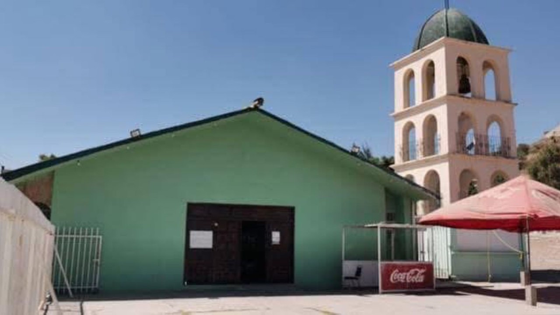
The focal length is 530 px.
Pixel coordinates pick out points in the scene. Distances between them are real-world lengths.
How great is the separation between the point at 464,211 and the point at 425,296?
105 inches

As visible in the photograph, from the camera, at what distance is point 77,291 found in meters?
14.6

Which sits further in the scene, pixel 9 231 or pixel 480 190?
pixel 480 190

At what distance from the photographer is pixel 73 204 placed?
1512 cm

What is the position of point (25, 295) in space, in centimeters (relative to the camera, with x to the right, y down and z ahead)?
(-295, 160, 614)

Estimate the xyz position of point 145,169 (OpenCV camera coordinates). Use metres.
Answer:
(-4.06, 0.38, 16.05)

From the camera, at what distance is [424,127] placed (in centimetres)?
2730

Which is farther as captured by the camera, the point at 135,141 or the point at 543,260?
the point at 543,260

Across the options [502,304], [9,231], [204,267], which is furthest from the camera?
[204,267]

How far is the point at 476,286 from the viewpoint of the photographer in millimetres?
18297

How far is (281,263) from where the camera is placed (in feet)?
57.3

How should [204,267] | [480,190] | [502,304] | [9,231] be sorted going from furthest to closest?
[480,190] > [204,267] > [502,304] > [9,231]

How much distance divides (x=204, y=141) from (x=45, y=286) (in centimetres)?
677

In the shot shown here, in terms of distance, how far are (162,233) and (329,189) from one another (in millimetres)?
5878

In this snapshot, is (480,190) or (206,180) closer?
(206,180)

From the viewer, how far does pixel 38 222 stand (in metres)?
7.30

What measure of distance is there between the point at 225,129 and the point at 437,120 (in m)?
13.0

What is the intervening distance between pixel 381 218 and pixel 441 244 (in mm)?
4280

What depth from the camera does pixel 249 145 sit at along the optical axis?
687 inches

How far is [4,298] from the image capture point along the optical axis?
4.22 metres

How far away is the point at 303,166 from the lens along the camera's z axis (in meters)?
18.1

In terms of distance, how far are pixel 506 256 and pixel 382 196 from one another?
22.0ft

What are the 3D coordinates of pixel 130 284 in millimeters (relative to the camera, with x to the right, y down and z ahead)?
(-4357, 3707, 15469)
